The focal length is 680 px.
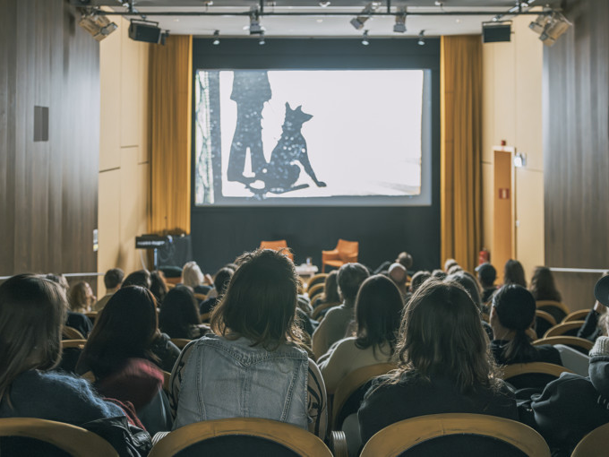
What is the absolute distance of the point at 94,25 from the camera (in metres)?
8.81

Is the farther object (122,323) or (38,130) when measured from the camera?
(38,130)

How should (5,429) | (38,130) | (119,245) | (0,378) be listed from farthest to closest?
(119,245) → (38,130) → (0,378) → (5,429)

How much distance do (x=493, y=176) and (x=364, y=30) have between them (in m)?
3.62

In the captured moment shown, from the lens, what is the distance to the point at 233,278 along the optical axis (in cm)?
212

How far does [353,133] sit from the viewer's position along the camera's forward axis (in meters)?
13.7

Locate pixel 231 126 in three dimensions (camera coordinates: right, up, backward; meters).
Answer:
(-1.46, 2.04, -13.58)

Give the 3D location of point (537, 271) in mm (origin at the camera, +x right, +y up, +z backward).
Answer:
(1869, -348, -5393)

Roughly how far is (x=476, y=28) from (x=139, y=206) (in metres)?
7.20

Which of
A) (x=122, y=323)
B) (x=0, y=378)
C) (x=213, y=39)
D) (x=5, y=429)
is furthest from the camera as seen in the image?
(x=213, y=39)

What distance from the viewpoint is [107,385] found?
2.37 meters

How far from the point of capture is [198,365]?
1.98m

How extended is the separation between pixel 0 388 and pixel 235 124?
1208 cm

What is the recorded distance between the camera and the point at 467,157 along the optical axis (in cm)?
1355

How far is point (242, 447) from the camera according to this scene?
1586mm

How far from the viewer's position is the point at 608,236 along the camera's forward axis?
7.85 meters

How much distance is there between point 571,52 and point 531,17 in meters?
2.34

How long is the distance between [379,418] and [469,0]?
897 cm

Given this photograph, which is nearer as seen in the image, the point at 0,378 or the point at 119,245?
the point at 0,378

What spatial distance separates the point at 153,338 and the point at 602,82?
23.4 ft

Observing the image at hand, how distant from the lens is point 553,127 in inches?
364

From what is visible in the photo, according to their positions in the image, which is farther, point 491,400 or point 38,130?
point 38,130

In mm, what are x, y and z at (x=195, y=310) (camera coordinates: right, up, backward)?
(-594, -447, -3696)
